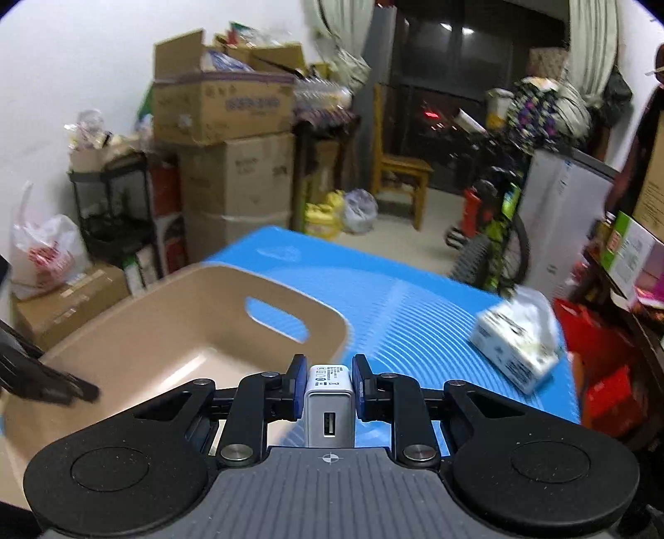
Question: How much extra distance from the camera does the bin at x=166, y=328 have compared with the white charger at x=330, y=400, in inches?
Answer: 8.2

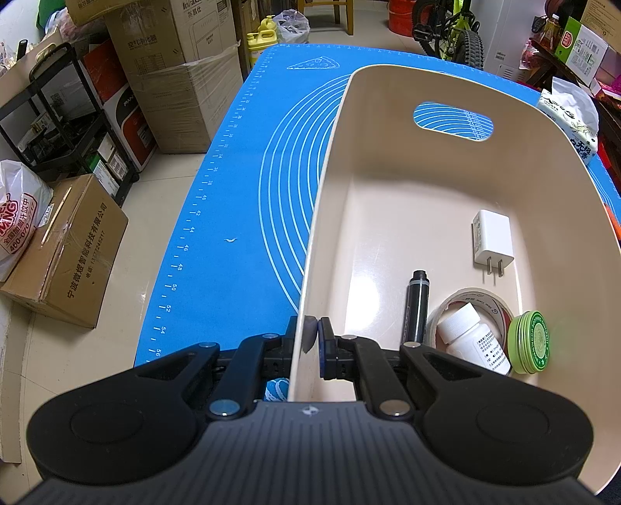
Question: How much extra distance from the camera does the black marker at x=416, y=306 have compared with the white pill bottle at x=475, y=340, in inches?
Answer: 1.6

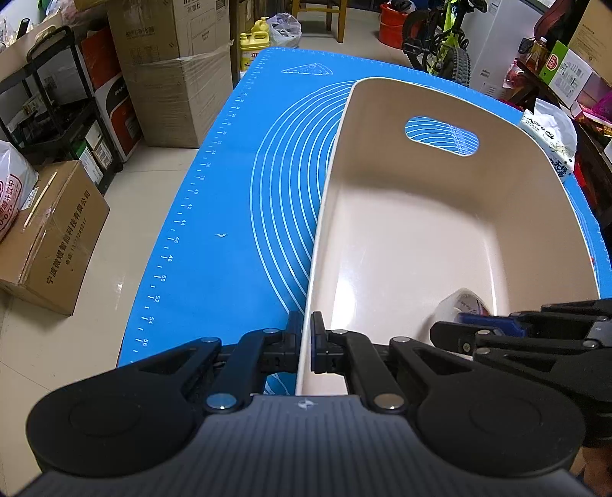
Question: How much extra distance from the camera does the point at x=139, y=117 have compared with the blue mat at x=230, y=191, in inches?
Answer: 21.3

